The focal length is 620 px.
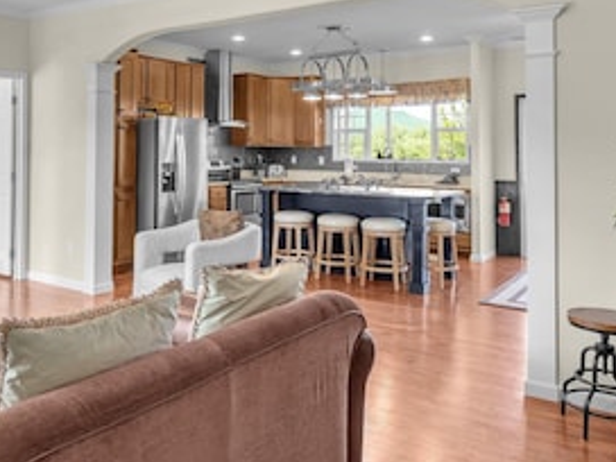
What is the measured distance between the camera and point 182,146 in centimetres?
676

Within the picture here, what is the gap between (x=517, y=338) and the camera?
4.75m

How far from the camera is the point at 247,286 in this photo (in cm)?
223

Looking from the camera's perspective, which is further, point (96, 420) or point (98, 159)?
point (98, 159)

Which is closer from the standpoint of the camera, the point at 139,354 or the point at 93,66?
the point at 139,354

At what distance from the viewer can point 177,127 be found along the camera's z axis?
669 centimetres

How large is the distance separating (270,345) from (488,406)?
1.93m

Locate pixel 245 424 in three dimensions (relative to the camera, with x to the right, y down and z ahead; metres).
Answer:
(-0.20, 0.56, 1.94)

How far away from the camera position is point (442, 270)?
6391mm

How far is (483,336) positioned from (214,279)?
304 centimetres

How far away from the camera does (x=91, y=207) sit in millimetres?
5566

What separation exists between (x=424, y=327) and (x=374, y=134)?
448cm

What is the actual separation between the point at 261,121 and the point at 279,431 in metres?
6.92

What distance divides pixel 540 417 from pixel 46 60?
5009mm

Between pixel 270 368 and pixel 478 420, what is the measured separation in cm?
173

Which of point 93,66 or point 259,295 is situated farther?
point 93,66

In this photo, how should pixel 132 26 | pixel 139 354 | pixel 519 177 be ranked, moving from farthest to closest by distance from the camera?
pixel 519 177, pixel 132 26, pixel 139 354

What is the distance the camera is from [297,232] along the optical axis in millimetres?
6367

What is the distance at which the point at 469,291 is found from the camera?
20.3ft

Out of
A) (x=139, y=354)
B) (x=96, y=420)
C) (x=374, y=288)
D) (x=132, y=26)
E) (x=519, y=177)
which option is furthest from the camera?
(x=519, y=177)

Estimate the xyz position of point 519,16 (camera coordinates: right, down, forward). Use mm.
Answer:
(1161, -1221, 3524)

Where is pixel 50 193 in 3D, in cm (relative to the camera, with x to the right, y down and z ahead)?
(-254, -38, 582)

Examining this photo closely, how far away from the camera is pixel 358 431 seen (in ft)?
8.58
